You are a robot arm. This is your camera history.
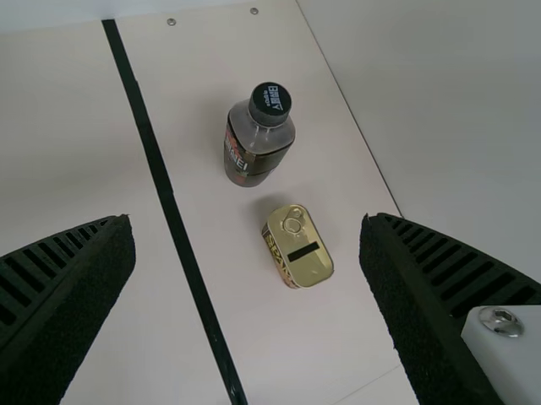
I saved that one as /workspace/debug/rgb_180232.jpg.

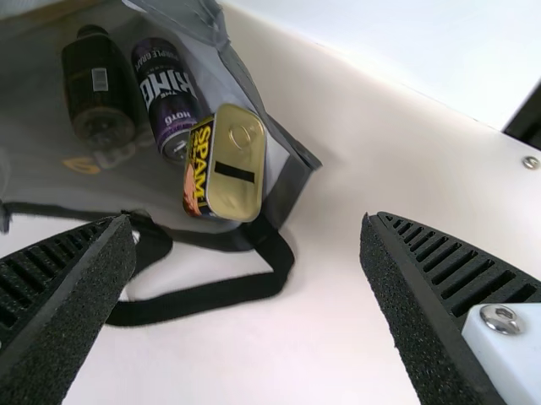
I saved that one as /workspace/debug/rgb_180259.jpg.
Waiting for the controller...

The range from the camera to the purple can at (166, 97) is 328 millimetres.
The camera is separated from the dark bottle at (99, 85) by 348 millimetres.
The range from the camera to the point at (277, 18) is 433 millimetres.
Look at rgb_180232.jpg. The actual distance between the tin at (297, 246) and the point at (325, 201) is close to 105 millimetres.
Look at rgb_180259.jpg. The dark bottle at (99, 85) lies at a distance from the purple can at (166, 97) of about 83 millimetres.
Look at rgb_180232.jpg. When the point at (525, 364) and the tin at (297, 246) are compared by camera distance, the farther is the tin at (297, 246).
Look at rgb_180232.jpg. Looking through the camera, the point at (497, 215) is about 366 millimetres away.
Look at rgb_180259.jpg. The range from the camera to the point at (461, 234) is 289 millimetres.
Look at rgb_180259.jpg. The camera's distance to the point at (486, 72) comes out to 297 millimetres.
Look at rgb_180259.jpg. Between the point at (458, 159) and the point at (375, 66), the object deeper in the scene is the point at (375, 66).
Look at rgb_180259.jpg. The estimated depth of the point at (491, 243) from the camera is 283 millimetres.
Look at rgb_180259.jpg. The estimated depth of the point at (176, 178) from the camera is 350 millimetres.
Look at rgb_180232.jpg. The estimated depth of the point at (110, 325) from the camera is 370 millimetres.
